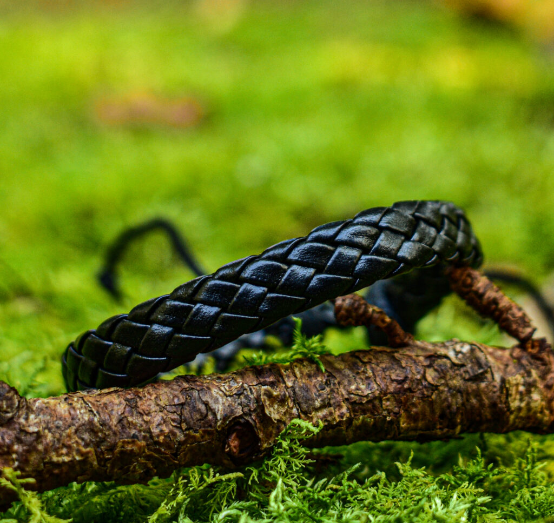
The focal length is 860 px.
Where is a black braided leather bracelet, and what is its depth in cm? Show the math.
Position in the image: (272, 290)
Edges: (63, 367), (465, 218)
Size in the image = sqrt((465 - 63)**2 + (367 - 218)**2) = 429 px
True size ~ 6.8 cm
Depth = focal length * true size / size in the image = 860 * 6.8 / 429 = 13.6 cm
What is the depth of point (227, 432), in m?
0.131
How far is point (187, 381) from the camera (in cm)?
13.4
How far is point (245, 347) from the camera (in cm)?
17.7
